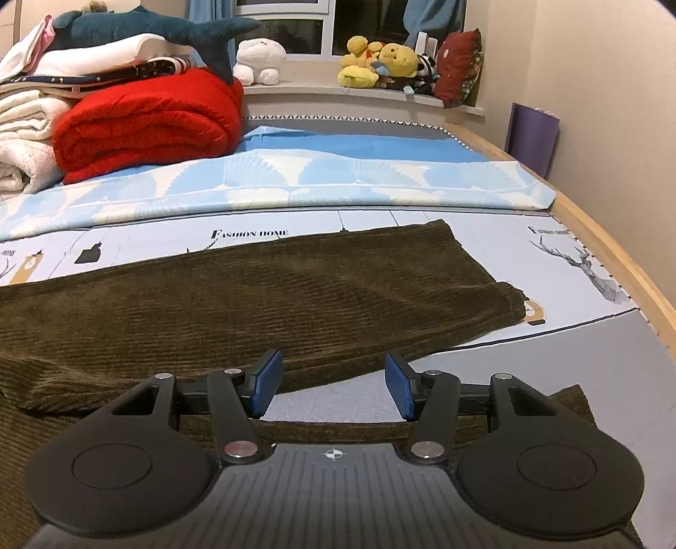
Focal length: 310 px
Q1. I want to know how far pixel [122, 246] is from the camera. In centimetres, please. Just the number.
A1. 45.2

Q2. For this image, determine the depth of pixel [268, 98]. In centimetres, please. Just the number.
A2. 111.1

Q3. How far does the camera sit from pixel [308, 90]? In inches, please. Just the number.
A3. 43.4

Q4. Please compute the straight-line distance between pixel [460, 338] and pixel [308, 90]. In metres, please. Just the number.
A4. 1.164

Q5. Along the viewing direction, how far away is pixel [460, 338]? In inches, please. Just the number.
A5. 13.3

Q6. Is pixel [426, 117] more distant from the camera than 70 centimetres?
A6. yes

